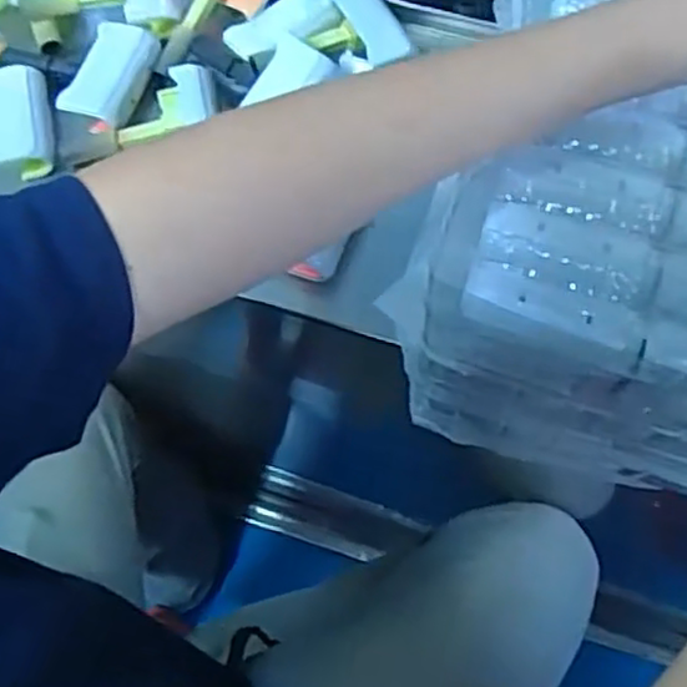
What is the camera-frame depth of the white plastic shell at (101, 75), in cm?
53.2
